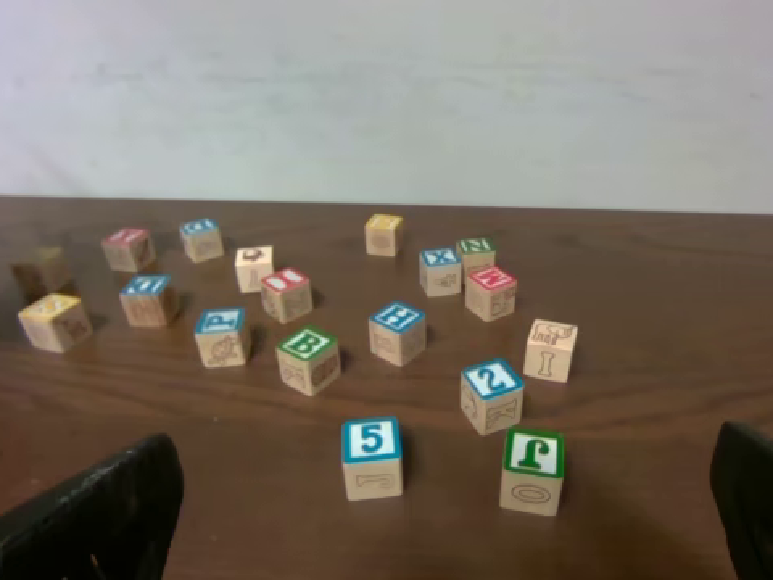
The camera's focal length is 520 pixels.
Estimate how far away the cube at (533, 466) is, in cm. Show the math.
Physical size: about 4.2 cm
Endpoints: (528, 513), (537, 430)
Size in pixels = sqrt((537 - 528)^2 + (513 - 430)^2) = 83 px
Distance = focal length * physical size / size in pixels = 520 * 4.2 / 83 = 26.3 cm
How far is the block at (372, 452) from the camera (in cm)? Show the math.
Physical size: about 4.2 cm
Endpoints: (371, 418), (374, 499)
Size in pixels = sqrt((374 - 371)^2 + (499 - 418)^2) = 81 px
Distance = focal length * physical size / size in pixels = 520 * 4.2 / 81 = 27.0 cm
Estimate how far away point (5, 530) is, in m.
0.06
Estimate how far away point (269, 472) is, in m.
0.29
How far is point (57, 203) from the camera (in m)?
0.63
